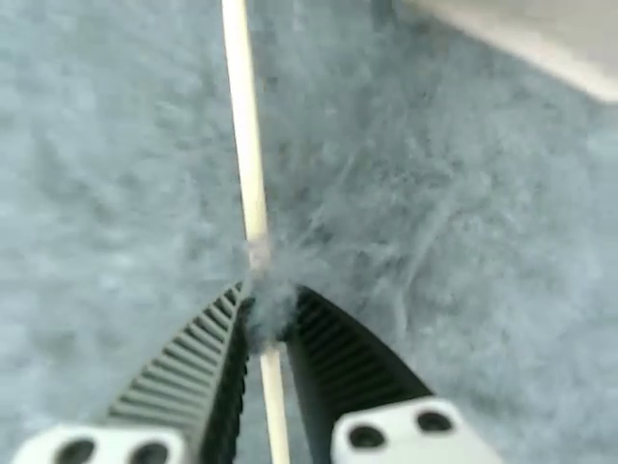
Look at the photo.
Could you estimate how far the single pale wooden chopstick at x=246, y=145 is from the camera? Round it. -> about 12 cm
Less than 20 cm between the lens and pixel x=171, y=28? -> yes
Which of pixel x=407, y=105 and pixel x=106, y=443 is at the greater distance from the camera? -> pixel x=407, y=105
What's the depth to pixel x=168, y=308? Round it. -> about 13 cm
